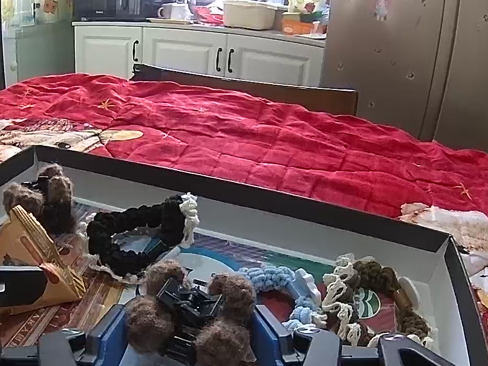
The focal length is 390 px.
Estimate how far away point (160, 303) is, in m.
0.135
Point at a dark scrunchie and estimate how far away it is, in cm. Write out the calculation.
Location: (165, 216)
Endpoints: (88, 249), (184, 229)
Apparent size = √((184 − 88)² + (249 − 229)²) = 98 px
Physical size ≈ 5.6 cm
Depth = focal length × physical size ÷ apparent size = 390 × 5.6 ÷ 98 = 22.3 cm
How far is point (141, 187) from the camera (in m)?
0.272
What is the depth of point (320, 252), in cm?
23.9
